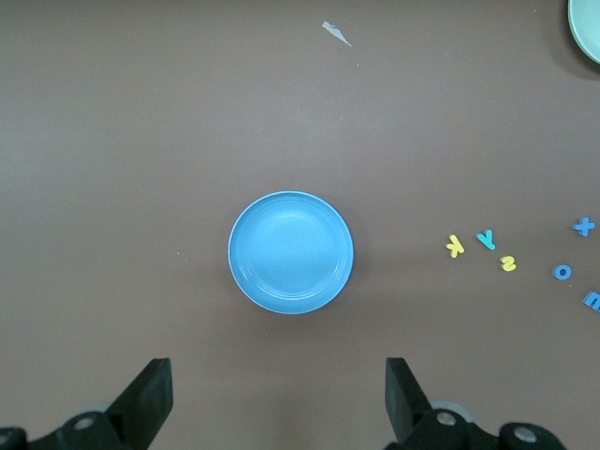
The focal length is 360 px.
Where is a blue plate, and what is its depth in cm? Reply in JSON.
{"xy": [291, 241], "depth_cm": 59.0}
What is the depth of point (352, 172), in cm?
57.7
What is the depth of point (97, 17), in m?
0.562
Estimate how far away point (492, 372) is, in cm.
60.8
